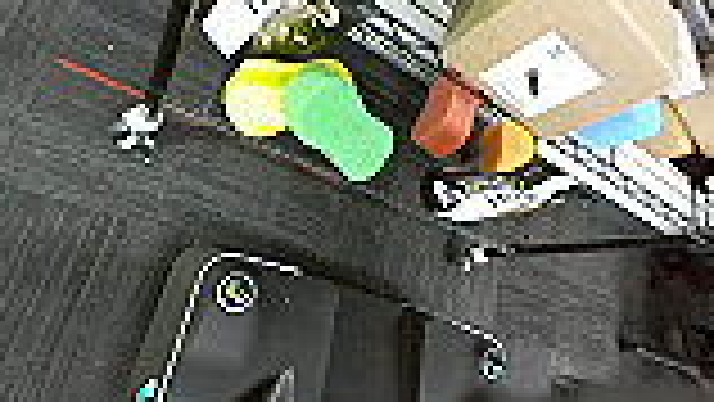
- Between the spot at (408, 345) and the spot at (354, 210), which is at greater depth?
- The spot at (354, 210)
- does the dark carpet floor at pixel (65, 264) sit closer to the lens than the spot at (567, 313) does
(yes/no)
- Yes
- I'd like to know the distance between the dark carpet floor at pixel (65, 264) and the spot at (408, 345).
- 620 millimeters
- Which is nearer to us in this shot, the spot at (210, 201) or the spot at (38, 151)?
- The spot at (38, 151)
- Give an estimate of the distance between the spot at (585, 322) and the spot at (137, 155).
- 1523 millimeters
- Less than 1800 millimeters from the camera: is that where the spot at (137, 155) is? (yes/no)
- Yes
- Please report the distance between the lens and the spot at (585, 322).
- 1470 millimeters
